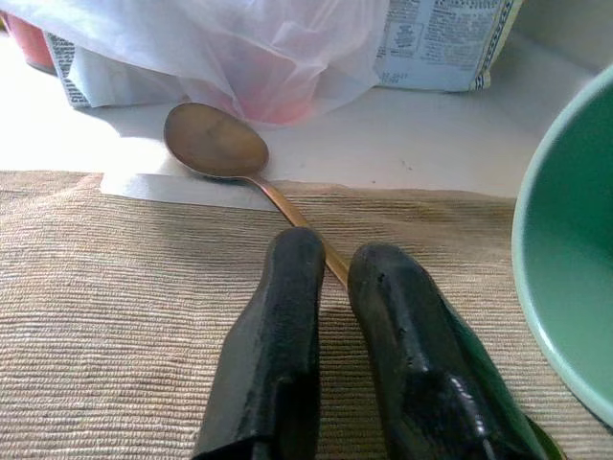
The estimated depth of the brown metal spoon at pixel [216, 142] from the camera is 6.9 in.
Out of point [254, 142] and point [217, 259], closest to the camera is point [217, 259].
Of point [411, 134] and point [604, 207], the one with the larger depth is point [411, 134].
